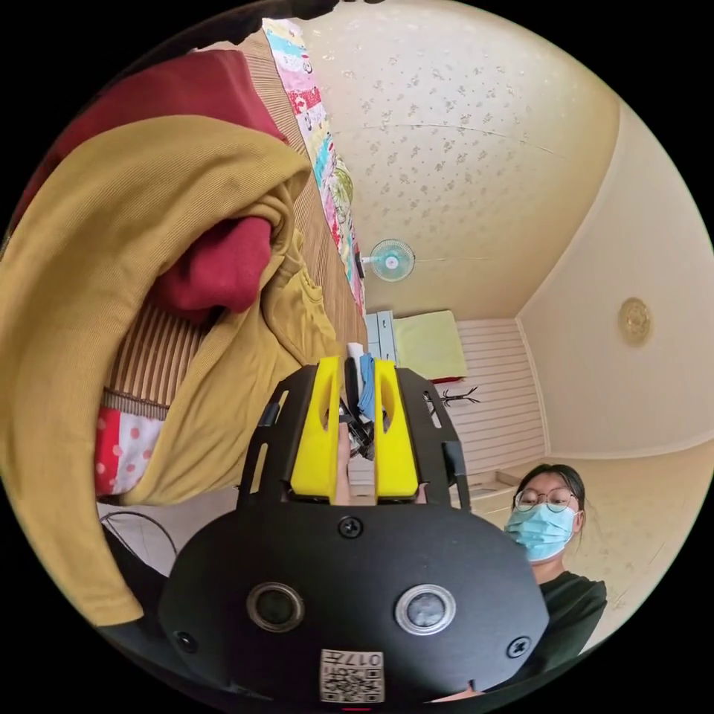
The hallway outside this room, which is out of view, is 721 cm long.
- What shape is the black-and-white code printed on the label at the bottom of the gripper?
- Square
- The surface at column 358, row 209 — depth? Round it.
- As far as I can tell, the surface at column 358, row 209 is 6 ft from the camera.
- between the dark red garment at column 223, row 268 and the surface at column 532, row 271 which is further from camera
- Of the dark red garment at column 223, row 268 and the surface at column 532, row 271, the more distant from the viewpoint is the surface at column 532, row 271.
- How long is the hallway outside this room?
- The hallway is 721 cm long.
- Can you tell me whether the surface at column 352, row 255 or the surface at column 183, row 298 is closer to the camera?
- In this photo, of the surface at column 352, row 255 and the surface at column 183, row 298, the one closer to the camera is the surface at column 183, row 298.
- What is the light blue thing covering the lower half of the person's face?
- It is a face mask.
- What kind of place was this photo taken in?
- It was taken indoors, in a room with patterned wallpaper and a pale ceiling.
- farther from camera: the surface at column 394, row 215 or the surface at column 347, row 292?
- Of the surface at column 394, row 215 and the surface at column 347, row 292, the one sitting further away is the surface at column 394, row 215.
